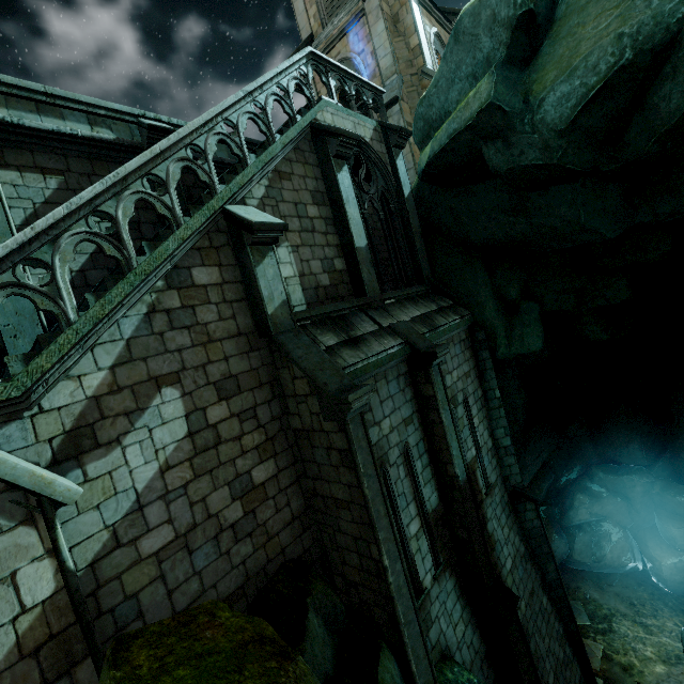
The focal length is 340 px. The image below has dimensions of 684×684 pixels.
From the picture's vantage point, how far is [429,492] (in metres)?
8.13

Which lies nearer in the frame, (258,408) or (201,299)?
(201,299)

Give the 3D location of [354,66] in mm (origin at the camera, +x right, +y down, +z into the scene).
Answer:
(546, -12215, 15180)

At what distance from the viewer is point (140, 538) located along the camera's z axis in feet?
15.4

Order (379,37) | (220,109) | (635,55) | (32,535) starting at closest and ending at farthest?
(32,535) → (635,55) → (220,109) → (379,37)

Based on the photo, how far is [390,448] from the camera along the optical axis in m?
7.34

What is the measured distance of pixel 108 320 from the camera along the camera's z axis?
187 inches

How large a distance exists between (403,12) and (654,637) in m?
26.5

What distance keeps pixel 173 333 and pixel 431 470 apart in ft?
21.5

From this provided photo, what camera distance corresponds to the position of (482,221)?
9.18 metres

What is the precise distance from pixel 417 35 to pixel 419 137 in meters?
8.03

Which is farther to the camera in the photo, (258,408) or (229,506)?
(258,408)

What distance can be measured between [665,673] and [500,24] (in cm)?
2000

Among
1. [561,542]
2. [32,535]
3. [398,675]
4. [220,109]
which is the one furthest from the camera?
[561,542]

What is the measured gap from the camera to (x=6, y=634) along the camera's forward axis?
3223 mm

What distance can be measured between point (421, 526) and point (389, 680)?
292 cm

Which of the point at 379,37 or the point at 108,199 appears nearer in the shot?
the point at 108,199

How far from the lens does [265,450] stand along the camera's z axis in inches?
248

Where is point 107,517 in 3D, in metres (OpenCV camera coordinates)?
(-3.07, 2.30, 4.47)

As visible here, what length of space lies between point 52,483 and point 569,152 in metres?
9.06

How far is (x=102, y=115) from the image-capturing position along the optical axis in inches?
285

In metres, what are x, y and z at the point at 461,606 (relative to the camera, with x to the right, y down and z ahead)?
(2.89, 6.42, 8.30)

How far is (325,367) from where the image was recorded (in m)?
6.12
